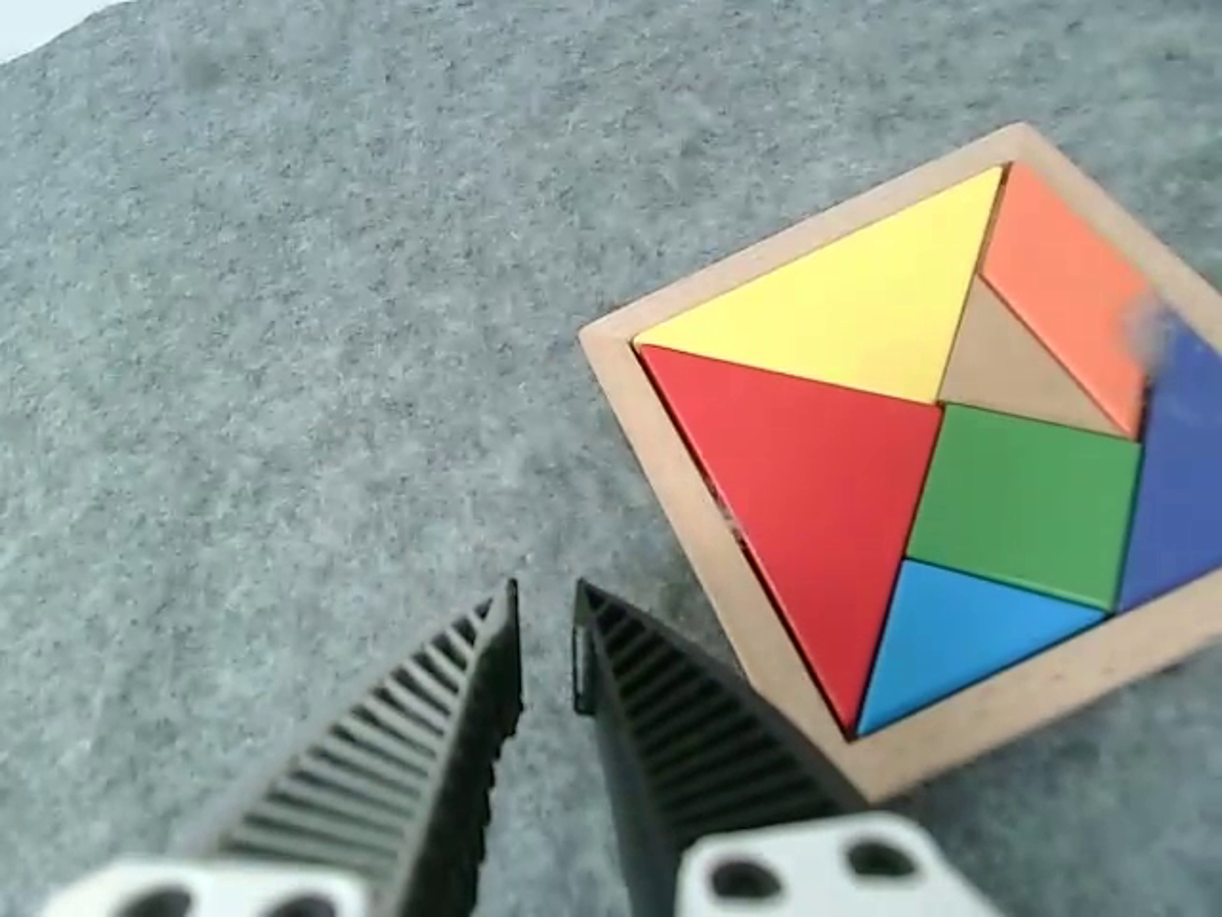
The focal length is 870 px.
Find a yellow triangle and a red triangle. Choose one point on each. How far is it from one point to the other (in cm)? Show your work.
Yellow triangle: at (860, 314), depth ≈ 18.4 cm
Red triangle: at (816, 467), depth ≈ 17.0 cm
Offset in the image plane ≈ 3.5 cm
Depth offset = 18.4 − 17.0 = 1.4 cm
Total distance = √(offset in the image plane² + depth offset²) = √(3.5² + 1.4²) = 3.8 cm
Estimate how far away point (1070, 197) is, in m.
0.184
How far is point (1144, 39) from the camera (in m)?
0.209
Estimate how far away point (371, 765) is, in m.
0.093
